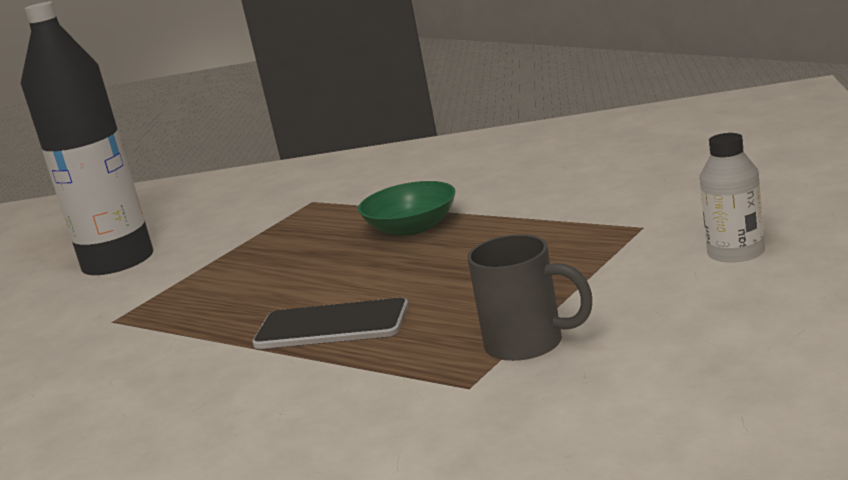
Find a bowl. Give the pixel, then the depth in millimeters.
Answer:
[406,205], 1341 millimeters

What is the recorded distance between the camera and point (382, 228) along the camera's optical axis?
1.268 meters

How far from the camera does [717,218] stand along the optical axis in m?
1.062

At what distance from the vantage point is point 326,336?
1069 mm

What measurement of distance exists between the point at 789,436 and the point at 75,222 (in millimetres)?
858

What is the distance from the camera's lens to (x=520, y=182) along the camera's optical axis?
1.379m

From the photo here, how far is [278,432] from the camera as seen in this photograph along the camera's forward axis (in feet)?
3.082

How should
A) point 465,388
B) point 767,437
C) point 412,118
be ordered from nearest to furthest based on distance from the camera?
point 767,437 < point 465,388 < point 412,118

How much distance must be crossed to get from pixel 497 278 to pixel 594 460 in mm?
188

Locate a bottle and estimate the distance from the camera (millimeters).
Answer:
(731, 201), 1048 millimeters

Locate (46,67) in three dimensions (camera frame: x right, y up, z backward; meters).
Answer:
(-0.414, 0.189, -1.267)

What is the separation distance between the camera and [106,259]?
1.344 m

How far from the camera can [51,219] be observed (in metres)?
1.591

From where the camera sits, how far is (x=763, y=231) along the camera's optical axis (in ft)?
3.538

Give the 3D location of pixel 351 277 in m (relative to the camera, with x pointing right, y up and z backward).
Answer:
(-0.076, -0.039, -1.206)

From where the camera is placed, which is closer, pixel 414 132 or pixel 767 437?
pixel 767 437

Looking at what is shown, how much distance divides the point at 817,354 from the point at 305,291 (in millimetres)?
523

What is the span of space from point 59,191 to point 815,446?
2.929 feet

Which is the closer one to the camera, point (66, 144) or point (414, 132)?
point (66, 144)
